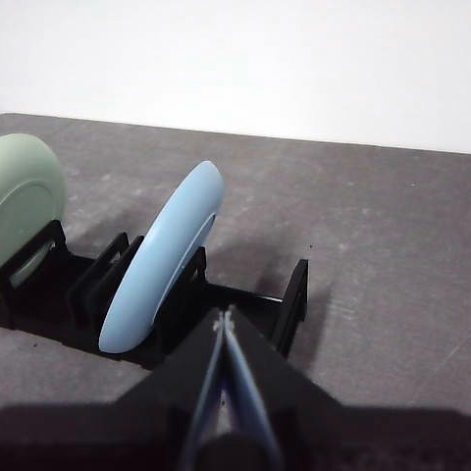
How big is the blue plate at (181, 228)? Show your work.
Actual size ~ 17.9 cm
Edges: (107, 351), (216, 169)
Apparent size = sqrt((216 - 107)**2 + (351 - 169)**2) = 212 px
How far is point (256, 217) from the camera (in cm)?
62.5
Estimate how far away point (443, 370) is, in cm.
41.3
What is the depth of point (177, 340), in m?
0.46
